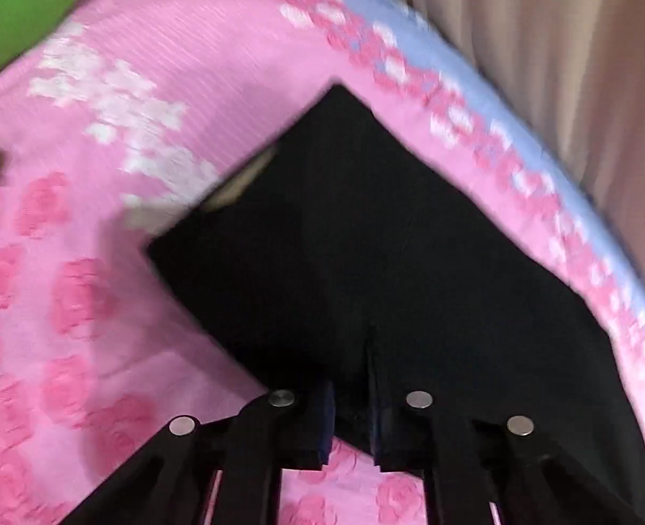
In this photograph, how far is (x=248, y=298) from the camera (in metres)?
0.153

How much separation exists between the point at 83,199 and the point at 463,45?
492 millimetres

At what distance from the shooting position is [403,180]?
22.0 centimetres

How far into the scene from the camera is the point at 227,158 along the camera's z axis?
187 mm

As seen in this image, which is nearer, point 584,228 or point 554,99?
point 554,99

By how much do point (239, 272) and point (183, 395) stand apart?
0.067 meters

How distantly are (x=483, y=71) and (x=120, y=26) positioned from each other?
467mm

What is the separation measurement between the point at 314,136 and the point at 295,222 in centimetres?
6.9

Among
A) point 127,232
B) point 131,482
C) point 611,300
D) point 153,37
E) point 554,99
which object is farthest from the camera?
point 611,300

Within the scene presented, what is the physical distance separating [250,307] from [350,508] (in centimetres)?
12.6

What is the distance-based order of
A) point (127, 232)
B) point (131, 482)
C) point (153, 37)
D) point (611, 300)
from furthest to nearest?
point (611, 300) > point (153, 37) > point (127, 232) > point (131, 482)

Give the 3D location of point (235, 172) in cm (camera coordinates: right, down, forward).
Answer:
(-5.2, -5.2, 18.2)

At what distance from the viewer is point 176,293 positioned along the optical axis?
0.480ft

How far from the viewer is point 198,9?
0.721 feet

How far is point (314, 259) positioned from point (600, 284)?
460mm

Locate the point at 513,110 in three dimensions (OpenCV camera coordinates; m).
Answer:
(0.287, -0.231, 0.392)

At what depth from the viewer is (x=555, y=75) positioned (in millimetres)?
293

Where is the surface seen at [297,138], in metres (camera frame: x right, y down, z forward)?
(-0.017, -0.079, 0.198)

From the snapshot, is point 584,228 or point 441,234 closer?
point 441,234

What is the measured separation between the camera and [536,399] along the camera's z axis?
0.640 ft

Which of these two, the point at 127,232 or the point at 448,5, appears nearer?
the point at 127,232

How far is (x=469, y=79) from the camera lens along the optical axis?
1.207ft

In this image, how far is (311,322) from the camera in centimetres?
15.6
